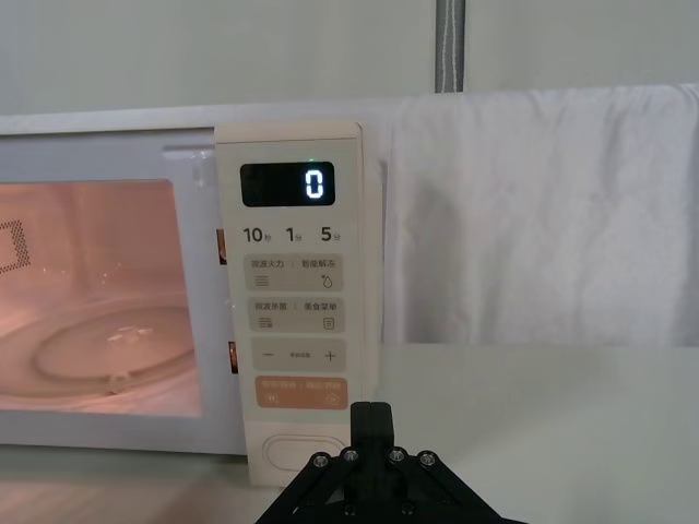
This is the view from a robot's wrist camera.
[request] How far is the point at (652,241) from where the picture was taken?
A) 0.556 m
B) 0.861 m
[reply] A
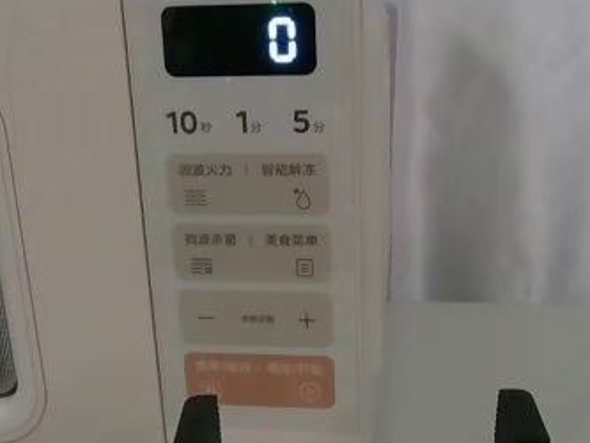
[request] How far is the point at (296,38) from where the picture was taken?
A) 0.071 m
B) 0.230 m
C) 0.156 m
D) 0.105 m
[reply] B
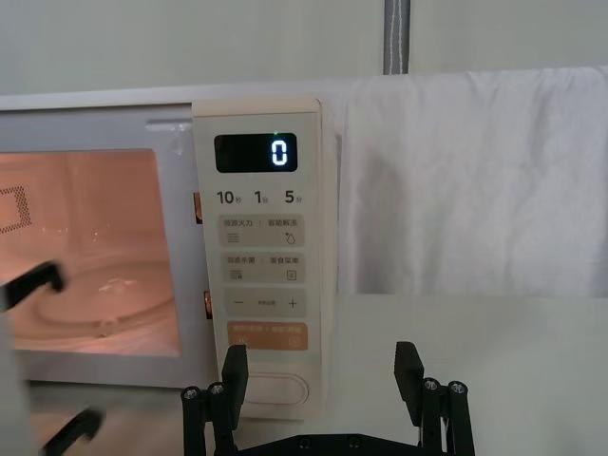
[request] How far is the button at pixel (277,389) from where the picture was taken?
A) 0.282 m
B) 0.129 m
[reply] A
